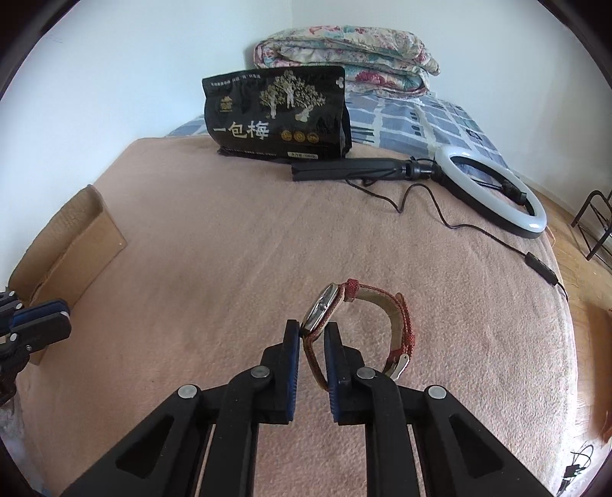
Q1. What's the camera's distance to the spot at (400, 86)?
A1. 66.3 centimetres

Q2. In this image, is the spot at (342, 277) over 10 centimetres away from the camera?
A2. Yep

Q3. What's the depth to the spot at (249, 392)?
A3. 6.8 centimetres

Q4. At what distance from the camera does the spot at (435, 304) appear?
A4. 19.1 centimetres

